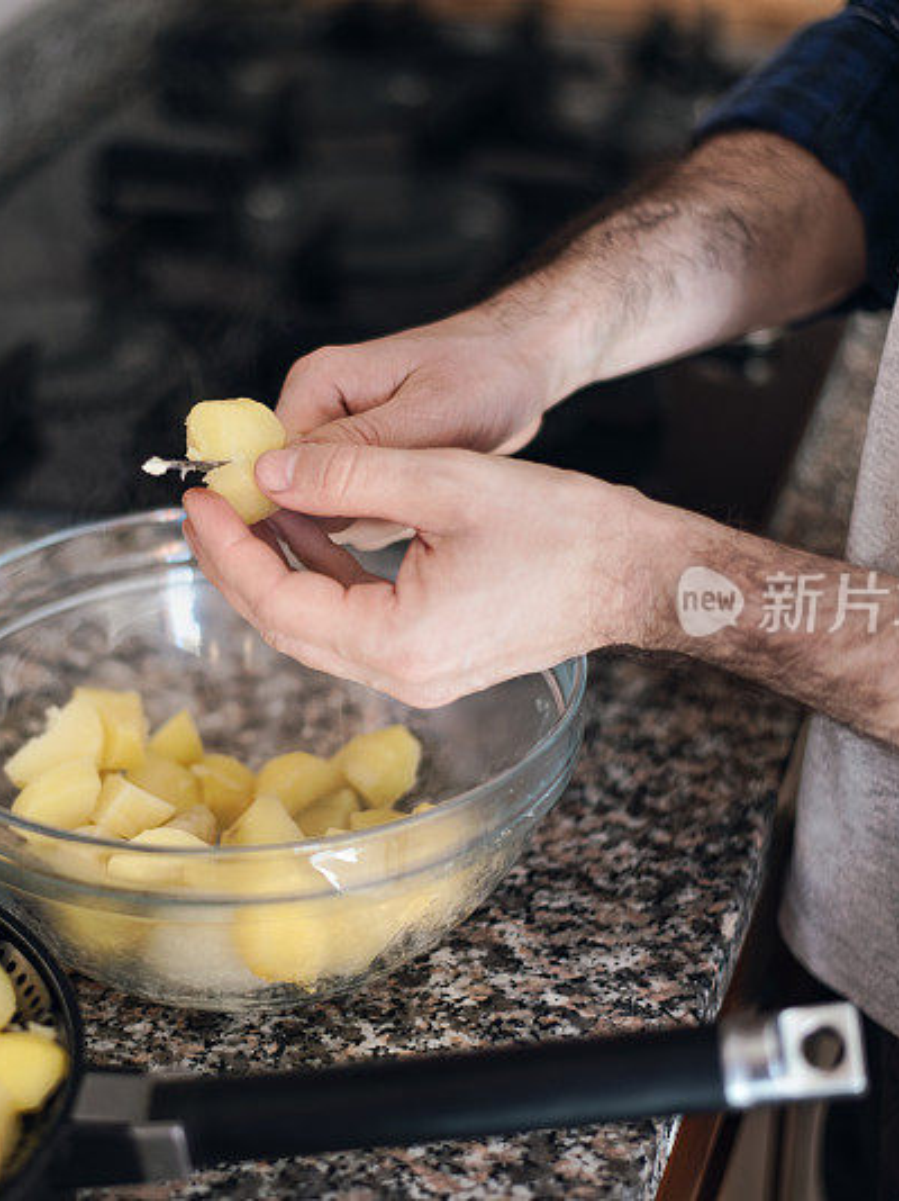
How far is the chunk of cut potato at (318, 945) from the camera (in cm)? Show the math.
Opposite edges: (232, 943), (389, 935)
True size ≈ 7.8 cm
Size in pixels = sqrt((389 - 232)^2 + (943 - 935)^2) = 157 px
Focal length ≈ 1590 px
Distance from the camera = focal length * true size / size in pixels = 1590 * 7.8 / 157 = 79.0 cm
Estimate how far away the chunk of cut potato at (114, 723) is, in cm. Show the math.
Opposite edges: (110, 689), (110, 771)
True size ≈ 4.8 cm
Size in pixels = 771 - 689 = 82 px
Distance from the camera = focal length * true size / size in pixels = 1590 * 4.8 / 82 = 93.1 cm
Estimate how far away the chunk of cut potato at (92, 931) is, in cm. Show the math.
Opposite edges: (48, 930), (146, 947)
True size ≈ 5.1 cm
Size in pixels = sqrt((146 - 48)^2 + (947 - 930)^2) = 99 px
Distance from the camera = focal length * true size / size in pixels = 1590 * 5.1 / 99 = 81.9 cm
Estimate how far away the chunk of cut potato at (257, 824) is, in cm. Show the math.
Opposite edges: (220, 842), (304, 836)
True size ≈ 4.4 cm
Size in pixels = sqrt((304 - 220)^2 + (842 - 836)^2) = 84 px
Distance from the camera = focal length * true size / size in pixels = 1590 * 4.4 / 84 = 83.3 cm
